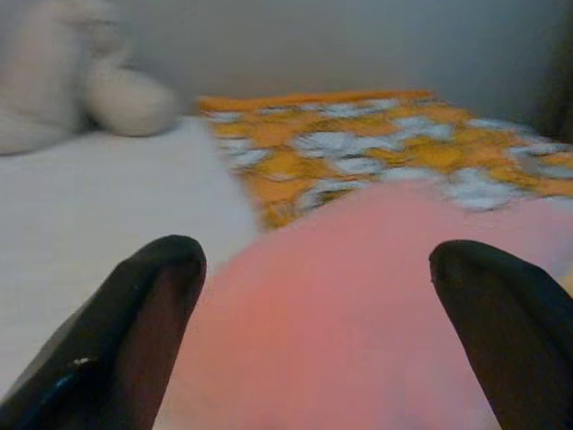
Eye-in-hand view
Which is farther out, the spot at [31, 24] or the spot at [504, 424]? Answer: spot at [31, 24]
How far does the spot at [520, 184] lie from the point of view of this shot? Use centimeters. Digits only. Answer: 69.4
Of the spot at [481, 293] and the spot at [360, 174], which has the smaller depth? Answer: spot at [481, 293]
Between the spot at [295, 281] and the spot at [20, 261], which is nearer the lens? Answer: spot at [295, 281]
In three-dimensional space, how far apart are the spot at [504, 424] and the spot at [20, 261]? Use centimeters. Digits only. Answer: 57.8
